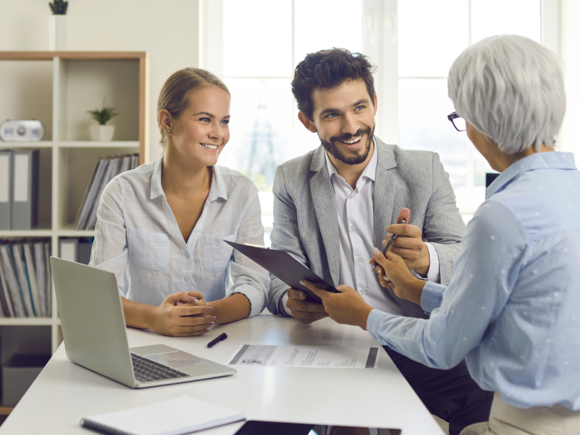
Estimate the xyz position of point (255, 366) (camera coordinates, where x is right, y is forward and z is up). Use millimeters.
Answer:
(-71, 1086, -306)

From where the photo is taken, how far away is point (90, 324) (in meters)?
1.01

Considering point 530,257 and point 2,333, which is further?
point 2,333

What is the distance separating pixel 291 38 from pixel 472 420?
2084 mm

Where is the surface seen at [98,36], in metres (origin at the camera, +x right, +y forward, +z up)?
(-0.94, 2.58, 0.89)

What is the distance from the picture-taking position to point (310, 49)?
283cm

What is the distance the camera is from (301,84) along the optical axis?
1735mm

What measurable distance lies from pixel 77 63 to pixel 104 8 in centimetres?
30

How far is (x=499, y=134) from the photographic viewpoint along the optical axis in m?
0.91

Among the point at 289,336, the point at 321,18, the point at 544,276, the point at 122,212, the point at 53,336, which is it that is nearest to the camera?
the point at 544,276

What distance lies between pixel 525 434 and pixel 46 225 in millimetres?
2375

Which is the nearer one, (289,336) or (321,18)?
(289,336)

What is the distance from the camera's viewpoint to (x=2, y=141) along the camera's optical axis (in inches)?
93.1

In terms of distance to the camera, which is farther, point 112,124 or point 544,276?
point 112,124

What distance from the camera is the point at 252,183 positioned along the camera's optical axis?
1.76 m

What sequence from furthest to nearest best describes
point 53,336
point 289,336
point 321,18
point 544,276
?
point 321,18, point 53,336, point 289,336, point 544,276

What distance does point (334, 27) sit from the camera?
281cm

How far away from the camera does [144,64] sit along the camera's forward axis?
2373 millimetres

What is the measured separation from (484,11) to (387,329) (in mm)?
2385

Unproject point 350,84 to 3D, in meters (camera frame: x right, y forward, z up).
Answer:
(0.19, 1.67, 0.41)

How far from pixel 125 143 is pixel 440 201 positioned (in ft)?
4.73

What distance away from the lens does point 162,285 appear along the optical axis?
1635 mm

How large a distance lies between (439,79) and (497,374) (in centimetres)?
228
